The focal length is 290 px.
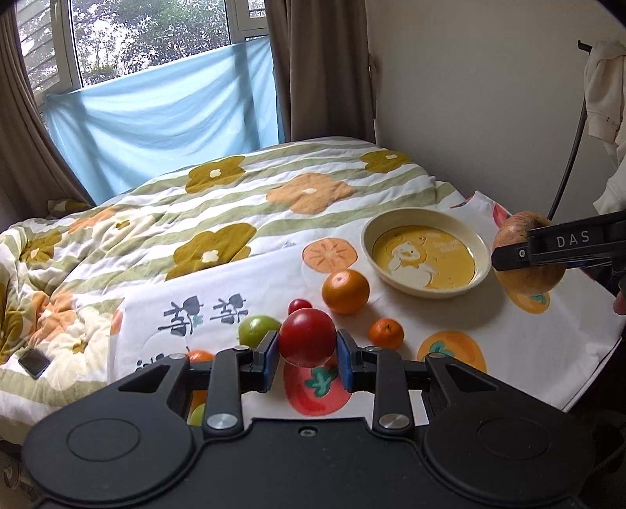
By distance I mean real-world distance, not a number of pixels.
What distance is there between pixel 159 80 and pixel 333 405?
1.62m

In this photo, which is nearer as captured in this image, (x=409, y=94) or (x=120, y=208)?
(x=120, y=208)

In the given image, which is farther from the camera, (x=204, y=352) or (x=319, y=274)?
(x=319, y=274)

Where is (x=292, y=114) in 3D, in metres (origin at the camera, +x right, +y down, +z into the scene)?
(-0.086, -0.834, 1.388)

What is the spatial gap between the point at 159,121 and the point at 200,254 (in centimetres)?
102.4

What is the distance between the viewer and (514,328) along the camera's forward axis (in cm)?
31.1

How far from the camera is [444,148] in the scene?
1.08 meters

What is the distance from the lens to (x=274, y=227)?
827 mm

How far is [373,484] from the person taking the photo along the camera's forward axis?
0.04m

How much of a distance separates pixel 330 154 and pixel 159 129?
0.94m

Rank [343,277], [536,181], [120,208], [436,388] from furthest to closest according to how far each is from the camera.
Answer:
1. [120,208]
2. [536,181]
3. [343,277]
4. [436,388]

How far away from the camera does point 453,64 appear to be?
0.81 m

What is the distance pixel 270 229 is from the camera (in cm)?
81.9

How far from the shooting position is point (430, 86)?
3.216 feet

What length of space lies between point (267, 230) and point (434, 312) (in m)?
0.57

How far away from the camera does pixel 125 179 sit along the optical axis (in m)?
1.36

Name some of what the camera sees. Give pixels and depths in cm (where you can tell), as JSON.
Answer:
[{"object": "green apple", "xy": [255, 330], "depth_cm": 29.4}, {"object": "white tablecloth", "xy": [488, 313], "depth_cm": 33.5}, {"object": "pale blue cloth", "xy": [164, 118], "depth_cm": 126.6}, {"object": "small mandarin", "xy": [386, 333], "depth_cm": 30.3}, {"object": "flowered quilt", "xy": [234, 203], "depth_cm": 95.8}, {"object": "cherry tomato", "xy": [299, 305]}]

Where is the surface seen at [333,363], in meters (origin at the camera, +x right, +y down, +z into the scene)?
(0.028, 0.102, 0.312)
